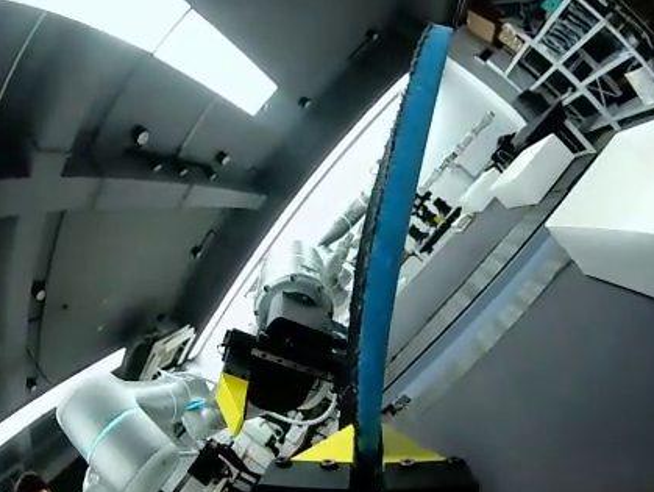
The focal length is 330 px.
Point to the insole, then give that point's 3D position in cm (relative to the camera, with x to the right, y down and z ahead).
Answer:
[386,267], at (1.4, 0.5, 7.8)

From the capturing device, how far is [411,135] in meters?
0.075

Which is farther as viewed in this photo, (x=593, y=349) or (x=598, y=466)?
(x=593, y=349)

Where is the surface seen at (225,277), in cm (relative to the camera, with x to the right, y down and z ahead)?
(-165.3, 45.8, 514.3)

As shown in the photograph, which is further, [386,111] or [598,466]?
[386,111]

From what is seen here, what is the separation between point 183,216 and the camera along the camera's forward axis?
165.92 inches

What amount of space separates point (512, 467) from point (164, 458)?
0.479 m

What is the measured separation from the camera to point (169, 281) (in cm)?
481.5

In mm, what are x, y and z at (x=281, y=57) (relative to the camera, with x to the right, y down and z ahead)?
(-592, -2254, 3407)

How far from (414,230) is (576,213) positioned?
12.158 feet

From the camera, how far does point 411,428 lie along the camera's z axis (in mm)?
696

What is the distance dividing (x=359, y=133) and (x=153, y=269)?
11.516 feet

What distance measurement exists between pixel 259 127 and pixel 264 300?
13.761 feet

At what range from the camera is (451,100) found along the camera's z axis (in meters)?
4.254

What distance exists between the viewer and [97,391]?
327mm

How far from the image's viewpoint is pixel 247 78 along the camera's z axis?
6.389ft

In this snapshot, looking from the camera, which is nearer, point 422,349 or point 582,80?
point 422,349

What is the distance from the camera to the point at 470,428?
49.4 centimetres
